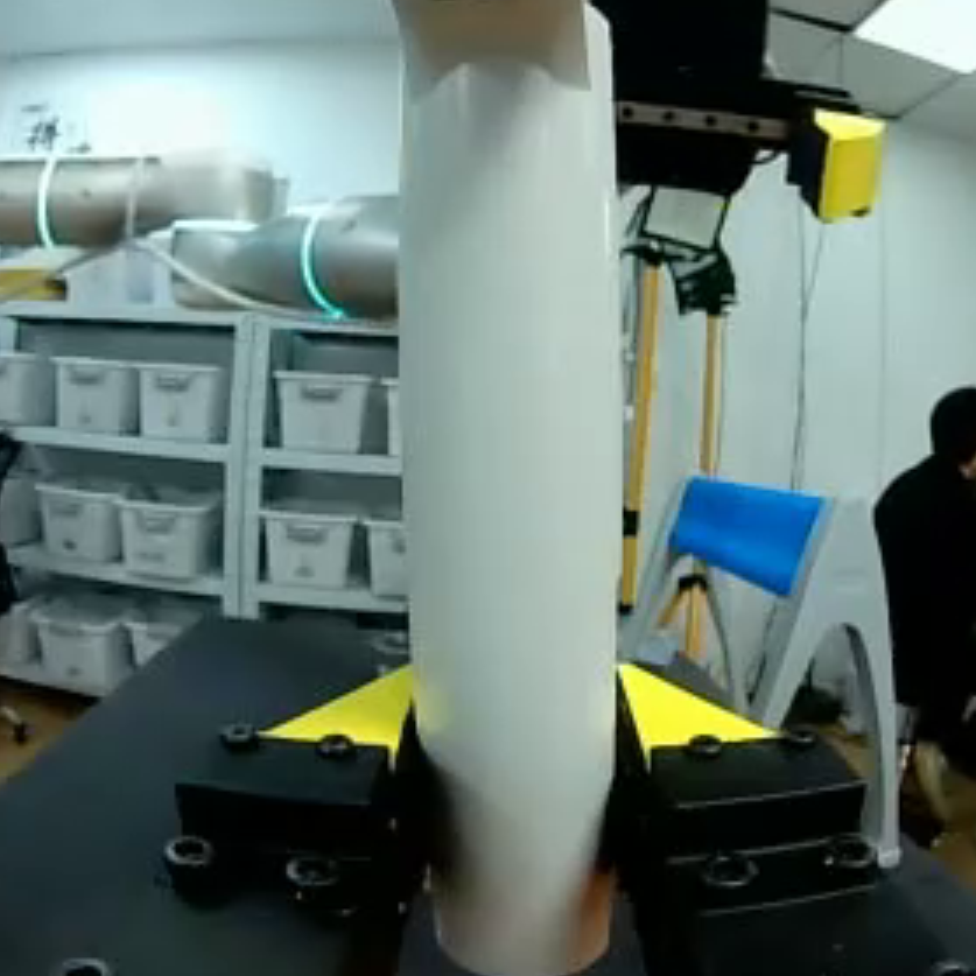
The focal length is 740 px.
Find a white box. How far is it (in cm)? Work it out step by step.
Location: (320, 407)
Edge pixels: (282, 409), (366, 415)
Span in pixels = √((366 - 282)² + (415 - 409)²) = 84 px
Real span ≈ 25.8 cm
Depth = focal length × real span / span in pixels = 740 × 25.8 / 84 = 227.3 cm
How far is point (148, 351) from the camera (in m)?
2.415
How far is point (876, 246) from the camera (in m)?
2.961
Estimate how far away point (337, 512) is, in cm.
243.2
